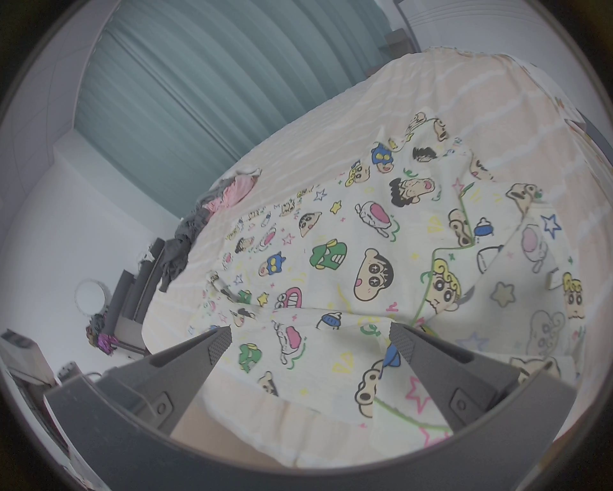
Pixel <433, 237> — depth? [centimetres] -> 14.9 centimetres.
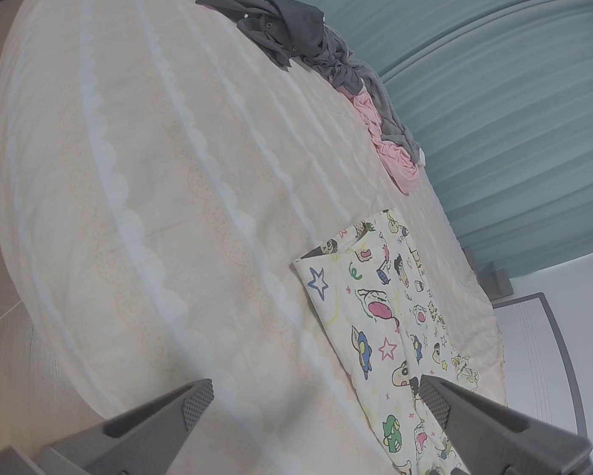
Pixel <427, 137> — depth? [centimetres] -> 127.1 centimetres.
